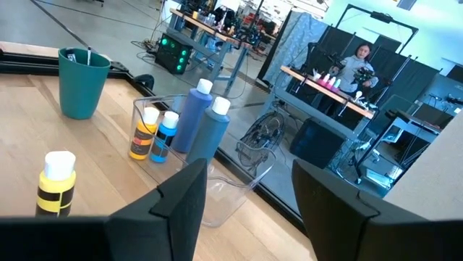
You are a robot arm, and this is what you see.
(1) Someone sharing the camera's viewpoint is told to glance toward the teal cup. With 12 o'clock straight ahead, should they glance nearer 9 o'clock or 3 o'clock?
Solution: 9 o'clock
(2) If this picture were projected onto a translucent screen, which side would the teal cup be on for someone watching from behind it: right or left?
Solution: right
